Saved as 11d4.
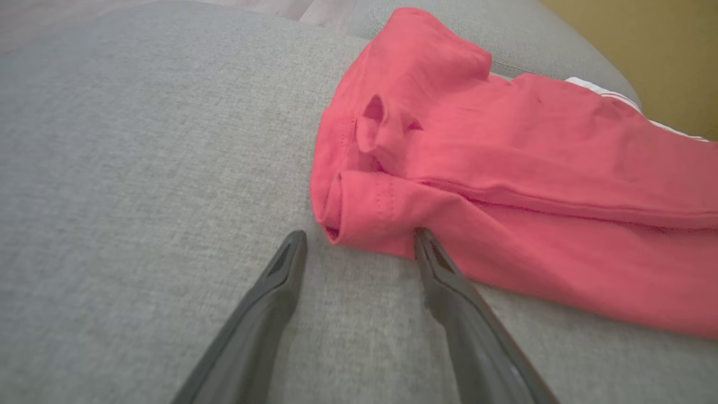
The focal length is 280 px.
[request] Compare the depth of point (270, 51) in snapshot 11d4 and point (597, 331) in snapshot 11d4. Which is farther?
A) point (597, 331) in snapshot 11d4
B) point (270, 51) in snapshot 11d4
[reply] B
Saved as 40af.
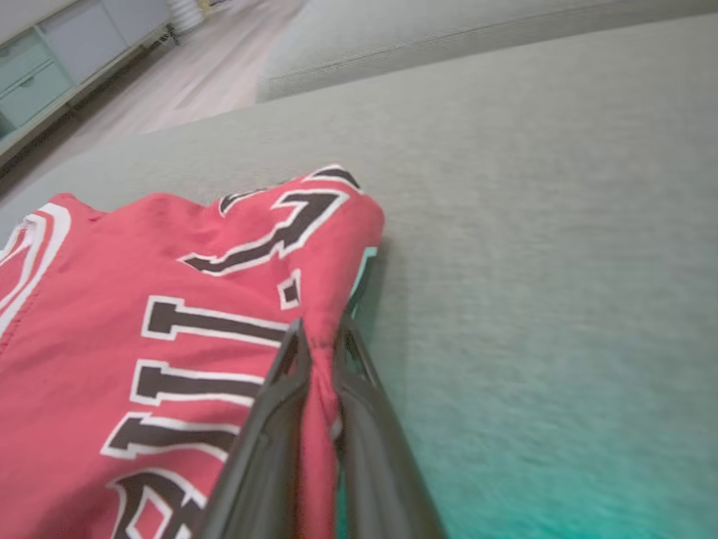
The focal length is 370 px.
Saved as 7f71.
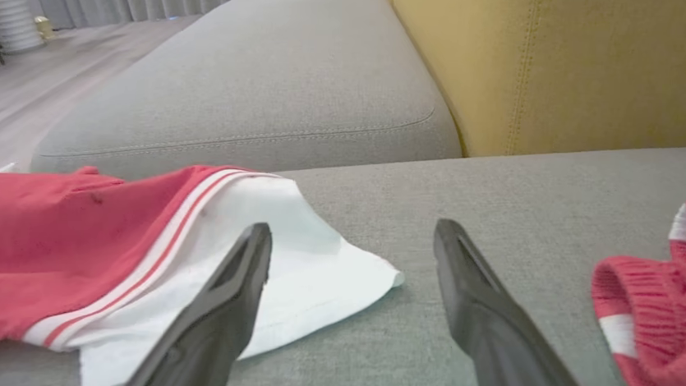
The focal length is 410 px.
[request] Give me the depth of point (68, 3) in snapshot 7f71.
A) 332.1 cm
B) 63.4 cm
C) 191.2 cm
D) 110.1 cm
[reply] A
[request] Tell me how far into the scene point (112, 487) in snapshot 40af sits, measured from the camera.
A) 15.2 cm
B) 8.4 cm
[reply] B
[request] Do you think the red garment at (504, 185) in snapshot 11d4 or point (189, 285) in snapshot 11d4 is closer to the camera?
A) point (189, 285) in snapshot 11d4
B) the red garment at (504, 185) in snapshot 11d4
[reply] A
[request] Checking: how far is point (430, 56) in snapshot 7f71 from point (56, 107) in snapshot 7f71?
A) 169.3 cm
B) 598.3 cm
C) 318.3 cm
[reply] A
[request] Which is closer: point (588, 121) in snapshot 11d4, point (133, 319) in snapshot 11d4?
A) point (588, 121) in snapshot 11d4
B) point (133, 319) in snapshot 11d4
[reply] B
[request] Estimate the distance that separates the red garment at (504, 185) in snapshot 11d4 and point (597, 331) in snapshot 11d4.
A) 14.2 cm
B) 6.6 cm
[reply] B
